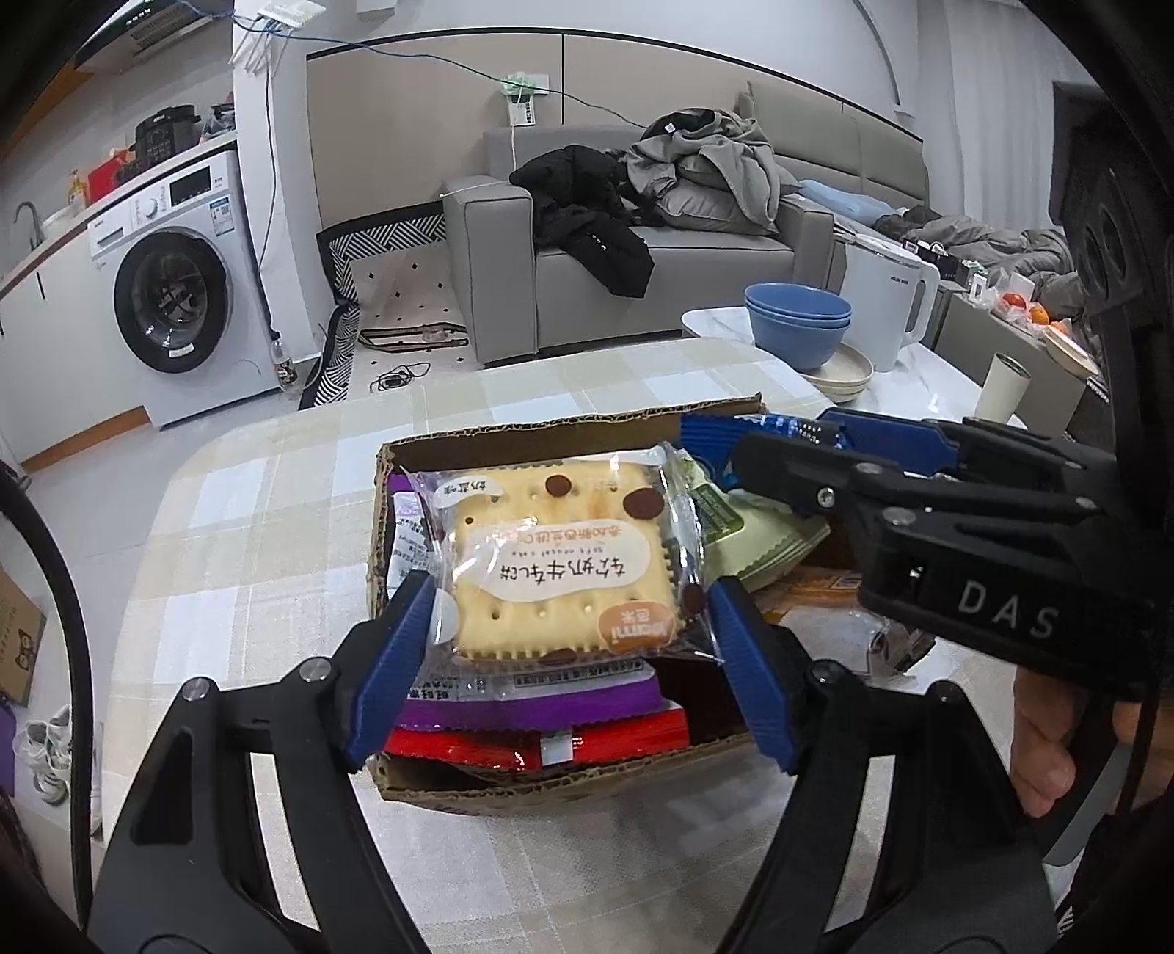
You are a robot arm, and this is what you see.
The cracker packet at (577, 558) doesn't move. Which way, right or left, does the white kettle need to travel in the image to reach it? left
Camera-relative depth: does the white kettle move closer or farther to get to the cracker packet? closer
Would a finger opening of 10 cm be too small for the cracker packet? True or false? False.
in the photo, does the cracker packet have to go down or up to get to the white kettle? up
